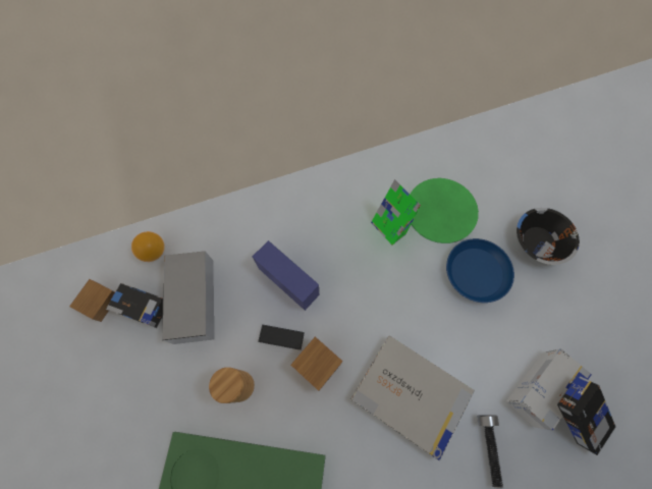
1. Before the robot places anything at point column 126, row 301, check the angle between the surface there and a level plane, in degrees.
approximately 0 deg
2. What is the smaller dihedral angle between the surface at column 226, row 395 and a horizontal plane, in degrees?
approximately 1 deg
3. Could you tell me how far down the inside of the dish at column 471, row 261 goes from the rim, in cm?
approximately 1 cm
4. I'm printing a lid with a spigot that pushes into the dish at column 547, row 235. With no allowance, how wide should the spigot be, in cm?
approximately 7 cm
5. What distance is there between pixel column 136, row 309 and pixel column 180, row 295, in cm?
approximately 6 cm
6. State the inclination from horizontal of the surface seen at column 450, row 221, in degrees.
approximately 0 deg
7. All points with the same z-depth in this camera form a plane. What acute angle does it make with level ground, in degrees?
approximately 21 deg
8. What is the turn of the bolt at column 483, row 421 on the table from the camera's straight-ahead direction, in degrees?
approximately 1 deg
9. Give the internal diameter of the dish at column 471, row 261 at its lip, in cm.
approximately 8 cm
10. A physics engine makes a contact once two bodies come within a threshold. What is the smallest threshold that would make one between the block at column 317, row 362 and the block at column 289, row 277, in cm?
approximately 4 cm
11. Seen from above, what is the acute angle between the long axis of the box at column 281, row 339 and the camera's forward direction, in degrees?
approximately 79 deg
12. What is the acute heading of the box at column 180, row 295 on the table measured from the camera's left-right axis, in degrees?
approximately 83 deg
